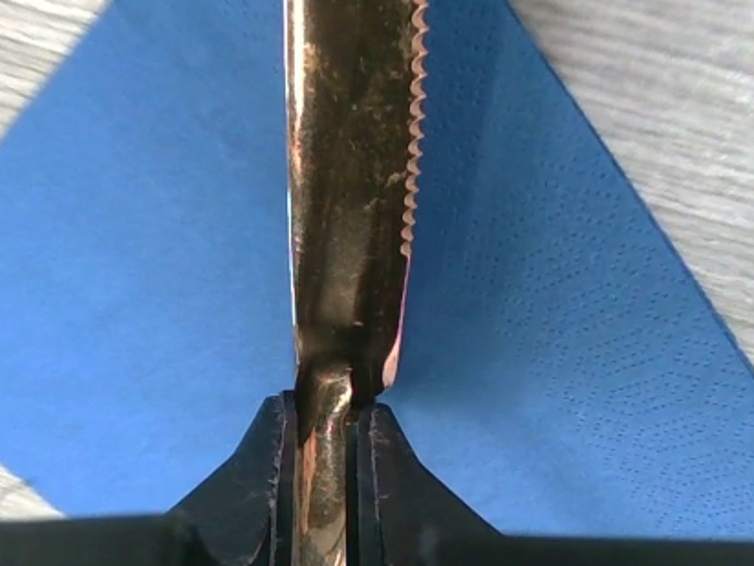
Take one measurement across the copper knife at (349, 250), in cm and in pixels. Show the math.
True size ≈ 1.9 cm
Endpoints: (291, 250), (410, 250)
Apparent size = 410 - 291 = 119 px
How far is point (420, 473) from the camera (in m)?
0.10
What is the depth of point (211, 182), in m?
0.14
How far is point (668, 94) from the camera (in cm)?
10.5
